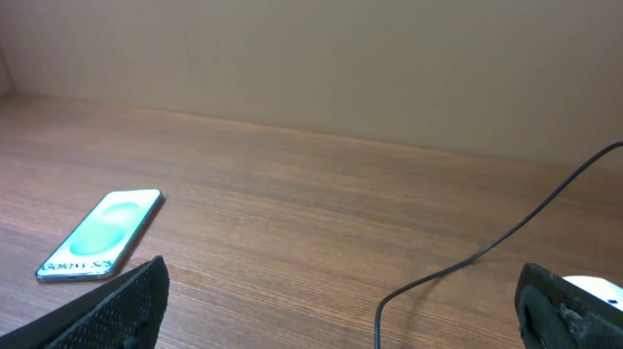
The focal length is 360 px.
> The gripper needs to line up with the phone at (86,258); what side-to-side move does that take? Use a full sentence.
The arm's lateral step to align the jaws with the phone at (86,258) is 251 mm to the left.
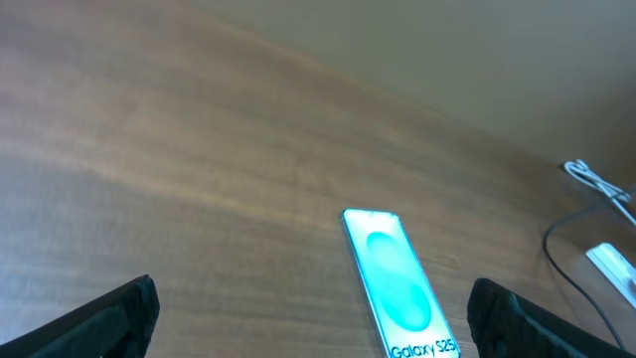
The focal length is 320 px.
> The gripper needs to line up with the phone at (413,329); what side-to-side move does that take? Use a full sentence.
The arm's lateral step to align the jaws with the phone at (413,329) is 76 mm to the right.
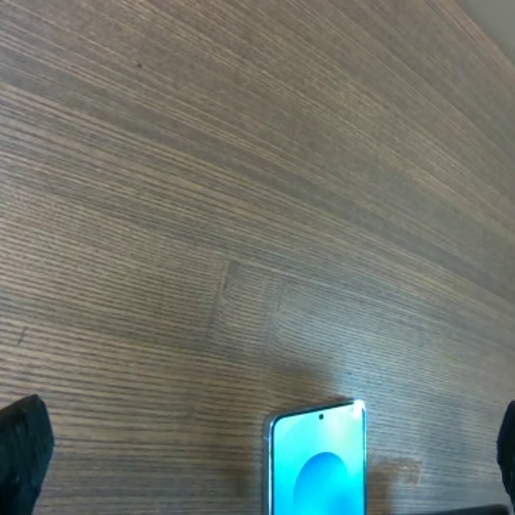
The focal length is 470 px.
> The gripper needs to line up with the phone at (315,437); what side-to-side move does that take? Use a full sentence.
The arm's lateral step to align the jaws with the phone at (315,437) is 19 mm to the right.
